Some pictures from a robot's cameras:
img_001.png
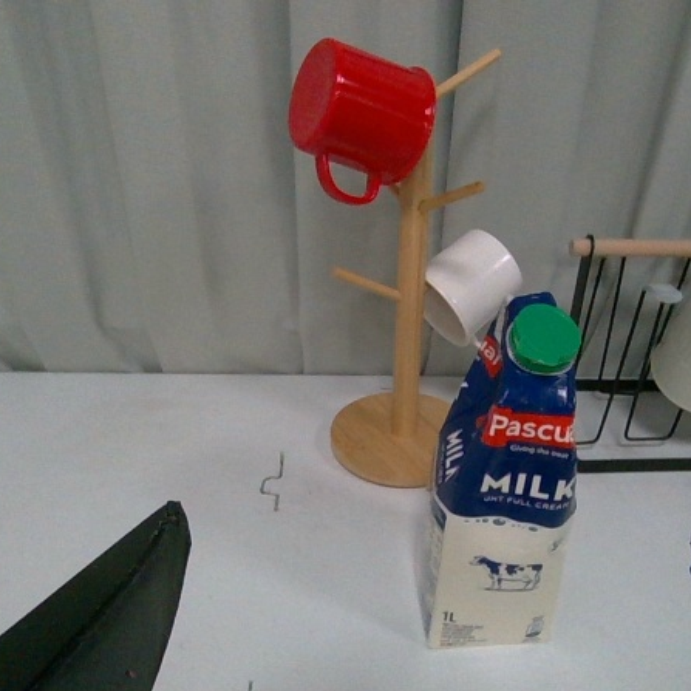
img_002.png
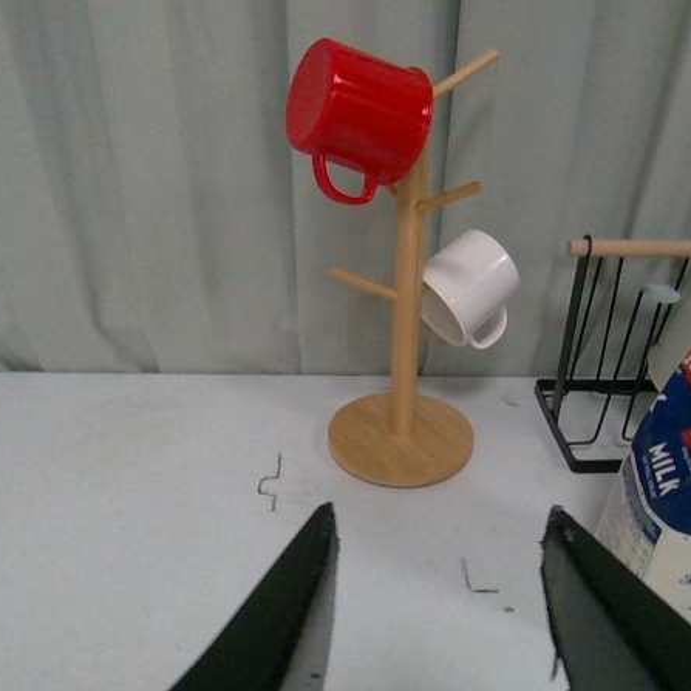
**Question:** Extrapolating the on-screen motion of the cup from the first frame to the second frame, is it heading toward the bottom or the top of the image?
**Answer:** The bottom.

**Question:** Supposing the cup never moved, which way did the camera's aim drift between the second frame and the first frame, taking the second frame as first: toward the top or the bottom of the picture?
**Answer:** The bottom.

